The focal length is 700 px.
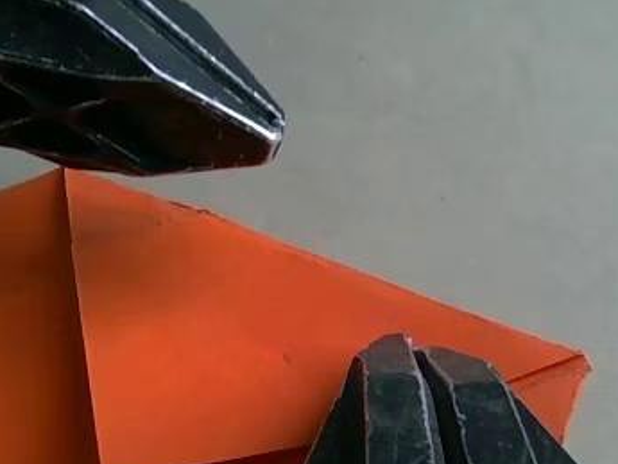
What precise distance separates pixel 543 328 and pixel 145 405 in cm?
6.1

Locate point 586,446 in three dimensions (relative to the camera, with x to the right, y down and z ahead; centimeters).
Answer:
(3.9, 3.0, 9.4)

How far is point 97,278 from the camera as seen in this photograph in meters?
0.118

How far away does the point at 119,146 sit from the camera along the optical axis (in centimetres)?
10.1

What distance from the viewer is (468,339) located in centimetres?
10.7

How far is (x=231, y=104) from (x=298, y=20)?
6.5 centimetres

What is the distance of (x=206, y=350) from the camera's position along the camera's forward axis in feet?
0.353

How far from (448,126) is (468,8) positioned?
3.5cm

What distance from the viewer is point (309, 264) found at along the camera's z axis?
0.388 ft

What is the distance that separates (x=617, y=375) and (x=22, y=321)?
0.304ft

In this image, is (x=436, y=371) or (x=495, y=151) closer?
(x=436, y=371)

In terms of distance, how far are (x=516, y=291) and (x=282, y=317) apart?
0.124 ft

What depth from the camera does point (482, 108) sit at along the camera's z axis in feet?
0.444

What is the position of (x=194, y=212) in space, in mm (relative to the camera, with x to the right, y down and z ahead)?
(-20, -3, 128)

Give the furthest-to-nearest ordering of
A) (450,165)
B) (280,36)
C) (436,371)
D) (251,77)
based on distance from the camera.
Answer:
(280,36) → (450,165) → (251,77) → (436,371)

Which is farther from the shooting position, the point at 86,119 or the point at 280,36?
the point at 280,36

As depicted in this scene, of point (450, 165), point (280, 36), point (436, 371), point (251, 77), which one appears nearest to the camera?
point (436, 371)

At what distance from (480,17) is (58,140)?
0.093 m

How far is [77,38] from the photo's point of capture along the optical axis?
91 mm

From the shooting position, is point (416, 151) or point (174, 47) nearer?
point (174, 47)

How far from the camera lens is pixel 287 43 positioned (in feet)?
0.503

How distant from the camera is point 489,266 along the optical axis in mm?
114

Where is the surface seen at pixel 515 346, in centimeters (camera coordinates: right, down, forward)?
(3.2, 1.8, 10.5)
